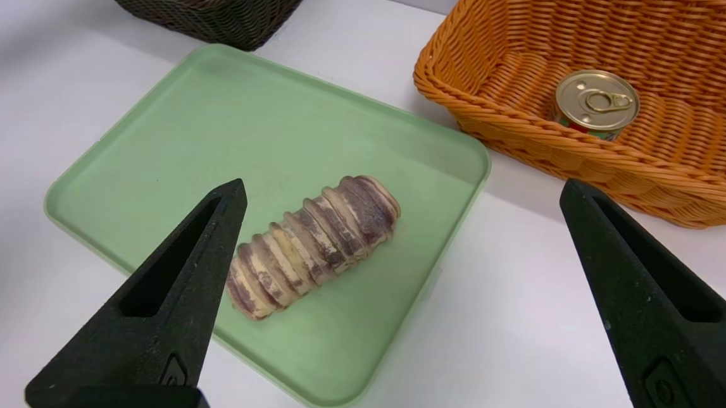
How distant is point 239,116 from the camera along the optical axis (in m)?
0.450

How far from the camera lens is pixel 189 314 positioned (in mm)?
80

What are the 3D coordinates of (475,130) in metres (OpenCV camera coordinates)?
(0.101, -0.066, 0.370)

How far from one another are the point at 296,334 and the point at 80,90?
42.8 centimetres

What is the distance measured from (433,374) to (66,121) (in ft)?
1.628

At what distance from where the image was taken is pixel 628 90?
34.5 centimetres

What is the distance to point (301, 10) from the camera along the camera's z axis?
536 millimetres

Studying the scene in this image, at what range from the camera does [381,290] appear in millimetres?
334

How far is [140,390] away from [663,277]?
0.315ft

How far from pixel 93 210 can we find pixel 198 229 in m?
0.391

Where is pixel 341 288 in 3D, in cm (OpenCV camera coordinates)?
(-1.8, 7.0, 33.7)

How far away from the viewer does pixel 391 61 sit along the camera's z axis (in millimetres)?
467

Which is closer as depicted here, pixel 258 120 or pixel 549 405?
pixel 549 405

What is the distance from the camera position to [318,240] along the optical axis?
0.318 meters

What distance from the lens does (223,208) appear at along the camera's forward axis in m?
0.100

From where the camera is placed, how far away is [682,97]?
0.374 metres

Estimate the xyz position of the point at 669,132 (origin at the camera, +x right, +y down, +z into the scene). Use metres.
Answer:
(0.274, -0.064, 0.361)

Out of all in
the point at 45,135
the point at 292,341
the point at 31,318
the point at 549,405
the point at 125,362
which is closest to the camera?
the point at 125,362

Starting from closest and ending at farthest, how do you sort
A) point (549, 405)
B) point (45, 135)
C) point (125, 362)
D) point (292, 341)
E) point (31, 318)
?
point (125, 362), point (549, 405), point (292, 341), point (31, 318), point (45, 135)

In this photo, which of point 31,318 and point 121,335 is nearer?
point 121,335

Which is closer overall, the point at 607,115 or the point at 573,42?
the point at 607,115

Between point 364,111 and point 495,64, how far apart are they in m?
0.146

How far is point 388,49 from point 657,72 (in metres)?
0.270
